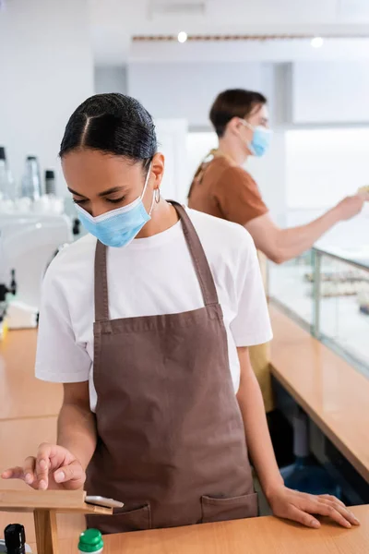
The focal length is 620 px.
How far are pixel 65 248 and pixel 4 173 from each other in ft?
7.65

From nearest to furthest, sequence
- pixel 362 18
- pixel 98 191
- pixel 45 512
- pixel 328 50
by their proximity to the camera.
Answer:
pixel 45 512 → pixel 98 191 → pixel 362 18 → pixel 328 50

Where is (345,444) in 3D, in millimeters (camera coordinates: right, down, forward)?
(418, 435, 1604)

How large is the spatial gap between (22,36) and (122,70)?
10.3ft

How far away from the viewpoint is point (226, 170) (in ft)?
6.52

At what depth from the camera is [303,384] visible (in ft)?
6.96

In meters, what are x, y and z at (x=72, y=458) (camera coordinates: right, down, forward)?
(-0.18, 0.29, 0.98)

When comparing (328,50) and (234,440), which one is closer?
(234,440)

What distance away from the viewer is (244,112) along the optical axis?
86.7 inches

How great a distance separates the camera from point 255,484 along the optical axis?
2059 mm

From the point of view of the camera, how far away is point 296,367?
90.9 inches

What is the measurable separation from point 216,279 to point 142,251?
149 millimetres

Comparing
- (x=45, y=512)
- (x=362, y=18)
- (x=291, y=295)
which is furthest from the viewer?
(x=362, y=18)

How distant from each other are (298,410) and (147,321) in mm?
1363

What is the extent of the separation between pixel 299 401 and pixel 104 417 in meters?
1.06

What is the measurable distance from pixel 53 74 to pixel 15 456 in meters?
2.67

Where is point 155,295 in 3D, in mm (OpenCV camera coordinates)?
(-54, 33, 1141)

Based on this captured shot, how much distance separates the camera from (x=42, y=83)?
3711 millimetres

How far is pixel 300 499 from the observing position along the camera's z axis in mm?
1121

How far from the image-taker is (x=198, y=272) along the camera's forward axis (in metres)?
1.15

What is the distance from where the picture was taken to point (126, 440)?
1.13 m

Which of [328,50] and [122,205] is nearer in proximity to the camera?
[122,205]

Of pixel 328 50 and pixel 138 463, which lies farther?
pixel 328 50
